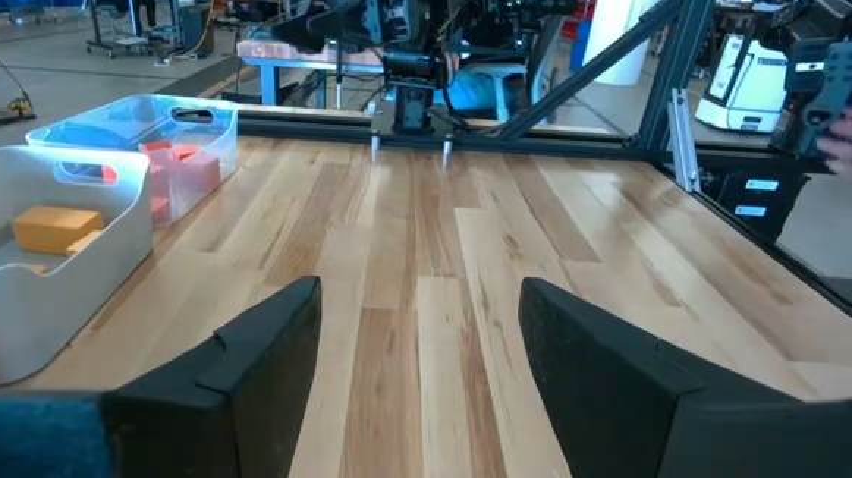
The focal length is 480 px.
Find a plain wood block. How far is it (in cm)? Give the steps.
Pixel: (49, 228)
Edges: (55, 252), (59, 207)
Size in the image = sqrt((59 - 55)^2 + (252 - 207)^2) = 45 px
Physical size: about 3.9 cm
Distance from the camera = focal length * physical size / size in the image = 480 * 3.9 / 45 = 41.6 cm
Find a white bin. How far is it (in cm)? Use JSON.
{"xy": [19, 310], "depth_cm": 26.8}
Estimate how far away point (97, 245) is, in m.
0.332
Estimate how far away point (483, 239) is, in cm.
48.3
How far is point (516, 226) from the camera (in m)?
0.514
